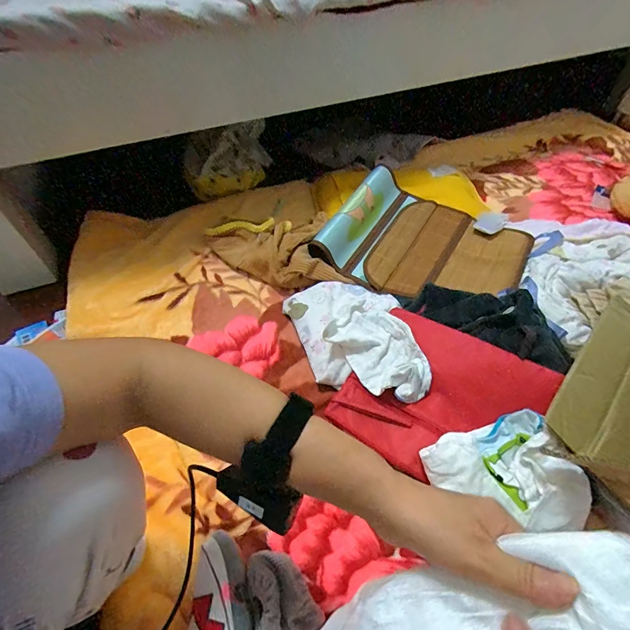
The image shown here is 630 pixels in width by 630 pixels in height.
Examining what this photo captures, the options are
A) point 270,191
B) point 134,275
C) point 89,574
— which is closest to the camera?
point 89,574

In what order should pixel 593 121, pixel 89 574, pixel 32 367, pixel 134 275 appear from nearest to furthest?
pixel 32 367 < pixel 89 574 < pixel 134 275 < pixel 593 121

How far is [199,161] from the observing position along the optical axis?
0.930 meters

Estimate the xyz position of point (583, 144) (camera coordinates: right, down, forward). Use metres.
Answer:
(0.851, -0.540, 1.139)

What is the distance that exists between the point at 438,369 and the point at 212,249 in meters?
0.556

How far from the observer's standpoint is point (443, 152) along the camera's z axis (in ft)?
3.572

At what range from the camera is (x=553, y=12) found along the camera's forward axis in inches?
34.37

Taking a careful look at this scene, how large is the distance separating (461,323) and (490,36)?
2.405ft

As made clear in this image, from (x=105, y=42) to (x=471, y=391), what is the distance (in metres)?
0.811

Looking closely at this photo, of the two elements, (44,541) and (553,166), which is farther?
(553,166)

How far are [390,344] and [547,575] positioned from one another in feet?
1.463

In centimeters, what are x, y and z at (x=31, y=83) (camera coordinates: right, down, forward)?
(-46.5, -38.1, 59.1)

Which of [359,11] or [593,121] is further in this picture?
[593,121]

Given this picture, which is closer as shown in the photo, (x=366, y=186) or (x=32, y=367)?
(x=32, y=367)

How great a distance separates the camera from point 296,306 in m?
0.707

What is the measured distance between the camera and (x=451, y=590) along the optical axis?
236mm

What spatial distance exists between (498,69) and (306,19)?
0.584 meters

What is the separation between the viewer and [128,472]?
280 millimetres

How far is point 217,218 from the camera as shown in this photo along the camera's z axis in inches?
36.63

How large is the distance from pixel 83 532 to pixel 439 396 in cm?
53.4

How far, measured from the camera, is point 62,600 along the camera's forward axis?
0.249 m

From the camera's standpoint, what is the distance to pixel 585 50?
101.7 centimetres

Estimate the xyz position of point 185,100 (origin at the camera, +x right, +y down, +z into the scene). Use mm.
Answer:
(-286, -475, 796)
